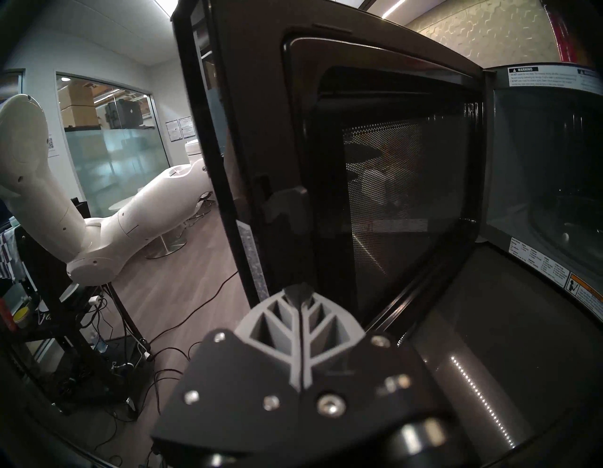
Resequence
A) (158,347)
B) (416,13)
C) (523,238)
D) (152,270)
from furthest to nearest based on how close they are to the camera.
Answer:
(152,270) → (158,347) → (416,13) → (523,238)

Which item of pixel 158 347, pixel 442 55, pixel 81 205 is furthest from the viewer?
pixel 158 347

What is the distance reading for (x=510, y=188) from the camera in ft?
1.16

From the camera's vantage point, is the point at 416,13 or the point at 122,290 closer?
the point at 416,13

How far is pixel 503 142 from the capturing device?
0.32 meters

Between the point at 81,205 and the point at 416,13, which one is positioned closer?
the point at 416,13

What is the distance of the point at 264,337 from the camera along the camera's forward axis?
87 mm

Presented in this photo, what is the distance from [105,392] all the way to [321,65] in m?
1.54

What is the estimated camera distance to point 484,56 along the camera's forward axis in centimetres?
55.8

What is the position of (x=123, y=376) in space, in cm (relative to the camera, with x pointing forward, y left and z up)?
(98.4, 90.8, -76.6)

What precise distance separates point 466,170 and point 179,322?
187.5 centimetres

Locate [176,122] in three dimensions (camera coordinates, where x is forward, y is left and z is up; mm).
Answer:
(4252, 2423, 2102)

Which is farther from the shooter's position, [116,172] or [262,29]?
[116,172]

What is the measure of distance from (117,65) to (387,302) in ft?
15.70

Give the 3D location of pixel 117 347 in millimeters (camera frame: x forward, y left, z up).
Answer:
(1149, 1063, -698)

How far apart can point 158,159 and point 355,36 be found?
4.99m

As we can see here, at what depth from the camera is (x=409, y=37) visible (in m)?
0.15

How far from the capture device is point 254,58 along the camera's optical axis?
0.09 m

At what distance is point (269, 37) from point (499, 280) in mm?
407

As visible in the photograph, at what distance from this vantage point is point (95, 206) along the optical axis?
2.50m

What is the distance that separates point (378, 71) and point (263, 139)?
104mm

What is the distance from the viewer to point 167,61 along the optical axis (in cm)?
379.1

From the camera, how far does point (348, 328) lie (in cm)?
8.0
